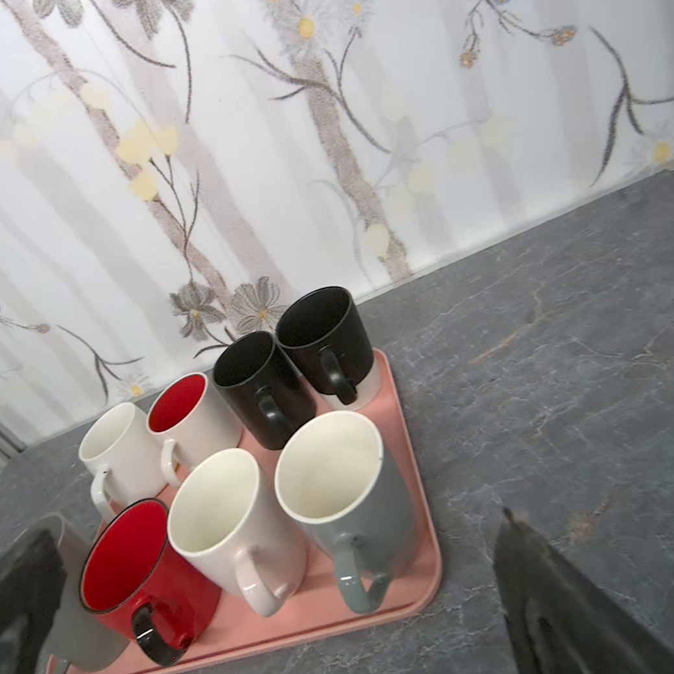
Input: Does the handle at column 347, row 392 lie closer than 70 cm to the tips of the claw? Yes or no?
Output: Yes
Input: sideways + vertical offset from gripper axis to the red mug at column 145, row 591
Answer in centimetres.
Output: Shift 9.5 cm left and 23.9 cm down.
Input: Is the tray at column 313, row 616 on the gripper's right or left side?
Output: The tray at column 313, row 616? right.
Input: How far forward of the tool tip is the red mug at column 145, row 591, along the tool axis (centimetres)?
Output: 14.0 cm along the approach axis.
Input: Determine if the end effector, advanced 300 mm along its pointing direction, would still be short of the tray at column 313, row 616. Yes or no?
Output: No
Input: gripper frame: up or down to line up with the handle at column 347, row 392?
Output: You'd move down.
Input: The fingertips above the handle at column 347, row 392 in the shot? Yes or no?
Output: No.
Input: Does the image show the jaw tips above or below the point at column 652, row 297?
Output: The jaw tips appear below the point at column 652, row 297 in the image.
